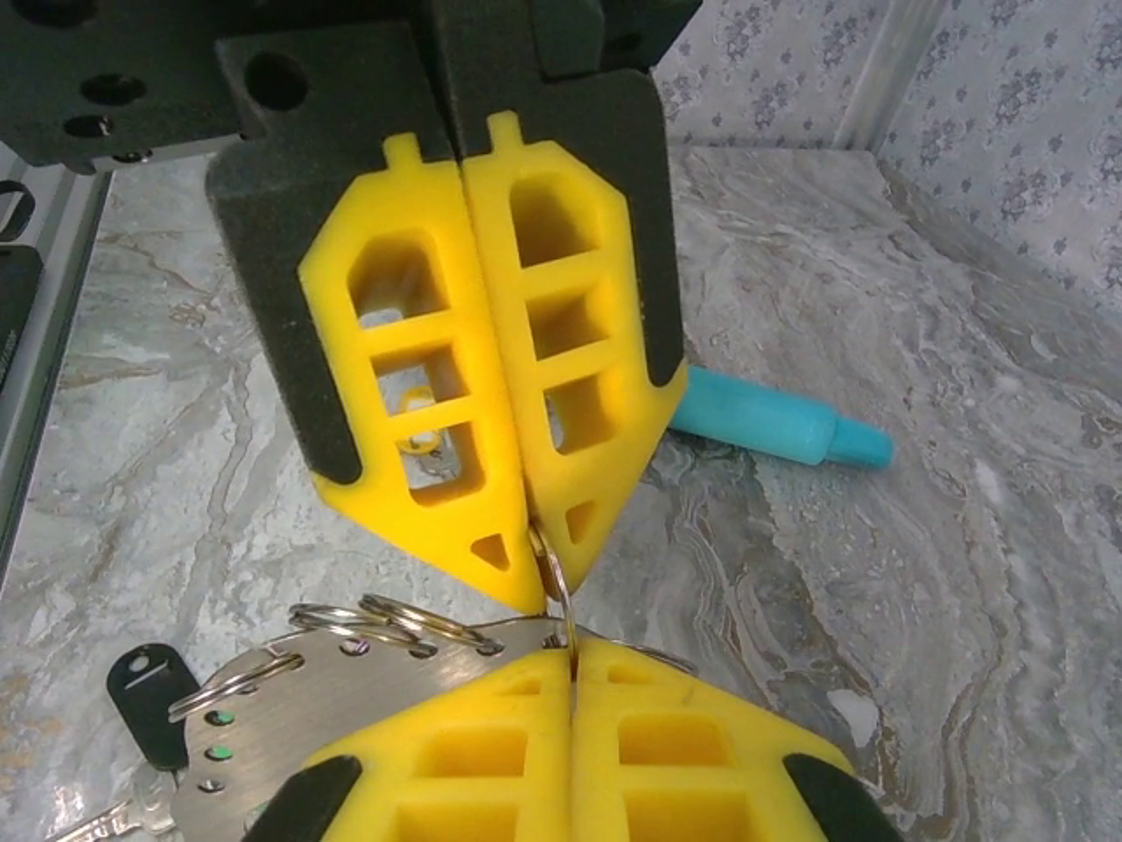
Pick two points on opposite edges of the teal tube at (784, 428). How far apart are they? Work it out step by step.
Actual size ≈ 3.0 cm
Opposite edges: (777, 455), (793, 395)
Size in the image = √((793 - 777)² + (455 - 395)²) = 62 px
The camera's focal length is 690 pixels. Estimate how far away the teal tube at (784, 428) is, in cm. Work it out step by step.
Depth = focal length · actual size / size in the image = 690 · 3.0 / 62 = 33.4 cm
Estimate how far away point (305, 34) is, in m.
0.071
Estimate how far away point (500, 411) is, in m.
0.087
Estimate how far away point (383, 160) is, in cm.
7.5
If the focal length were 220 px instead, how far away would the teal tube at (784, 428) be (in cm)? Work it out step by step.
Depth = focal length · actual size / size in the image = 220 · 3.0 / 62 = 10.6 cm
